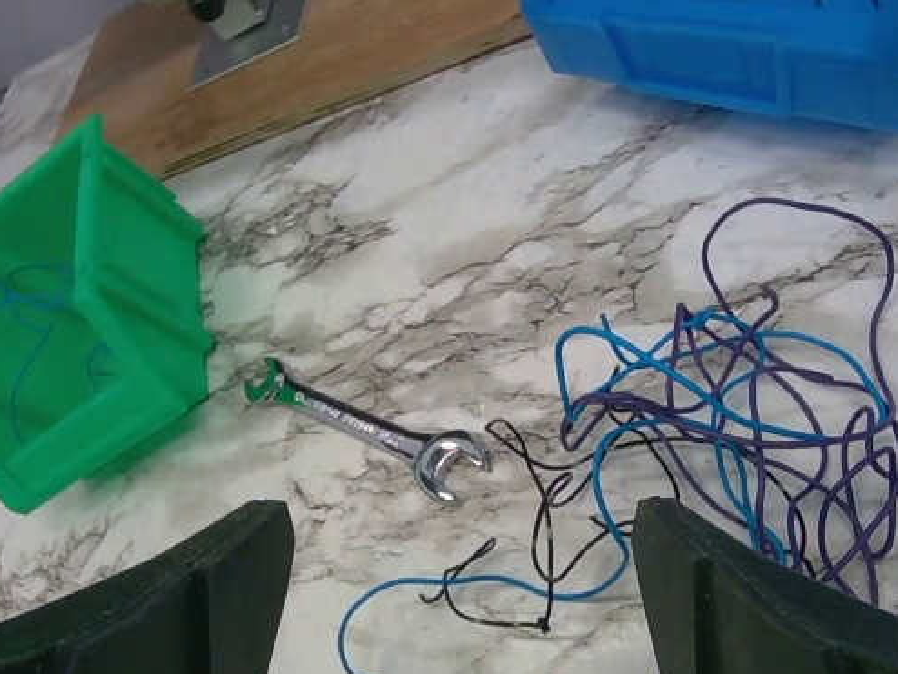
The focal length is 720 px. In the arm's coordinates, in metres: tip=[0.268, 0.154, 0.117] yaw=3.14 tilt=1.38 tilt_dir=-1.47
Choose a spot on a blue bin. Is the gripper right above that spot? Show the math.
Blue bin: pixel (855, 55)
Going straight down, the gripper lands at: (622, 614)
Error right in the image ≈ 0.106 m
Error up in the image ≈ 0.137 m
Image right, in the arm's axes = (cos(yaw), sin(yaw)) = (cos(3.14), sin(3.14)) = (-1.000, 0.002)
Image up, in the arm's axes = (-sin(yaw), cos(yaw)) = (-0.002, -1.000)
Move = error right × image right + error up × image up = 0.106 × (-1.000, 0.002) + 0.137 × (-0.002, -1.000) = (-0.106, -0.137) m
New position = tip + move = (0.268, 0.154) + (-0.106, -0.137) = (0.162, 0.017) m
Distance to move = √((-0.106)² + (-0.137)²) = 0.173 m
Lined up (within 0.02 m)? 0.173 ≥ 0.02, so no
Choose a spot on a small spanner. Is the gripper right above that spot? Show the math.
Small spanner: pixel (431, 455)
Going straight down, the gripper lands at: (622, 614)
Error right in the image ≈ -0.069 m
Error up in the image ≈ 0.069 m
Image right, in the arm's axes = (cos(yaw), sin(yaw)) = (cos(3.14), sin(3.14)) = (-1.000, 0.002)
Image up, in the arm's axes = (-sin(yaw), cos(yaw)) = (-0.002, -1.000)
Move = error right × image right + error up × image up = -0.069 × (-1.000, 0.002) + 0.069 × (-0.002, -1.000) = (0.069, -0.069) m
New position = tip + move = (0.268, 0.154) + (0.069, -0.069) = (0.337, 0.085) m
Distance to move = √(0.069² + (-0.069)²) = 0.098 m
Lined up (within 0.02 m)? 0.098 ≥ 0.02, so no
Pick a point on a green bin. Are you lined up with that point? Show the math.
Green bin: pixel (71, 338)
Going straight down, the gripper lands at: (622, 614)
Error right in the image ≈ -0.323 m
Error up in the image ≈ 0.199 m
Image right, in the arm's axes = (cos(yaw), sin(yaw)) = (cos(3.14), sin(3.14)) = (-1.000, 0.002)
Image up, in the arm's axes = (-sin(yaw), cos(yaw)) = (-0.002, -1.000)
Move = error right × image right + error up × image up = -0.323 × (-1.000, 0.002) + 0.199 × (-0.002, -1.000) = (0.323, -0.200) m
New position = tip + move = (0.268, 0.154) + (0.323, -0.200) = (0.591, -0.046) m
Distance to move = √(0.323² + (-0.200)²) = 0.380 m
Lined up (within 0.02 m)? 0.380 ≥ 0.02, so no
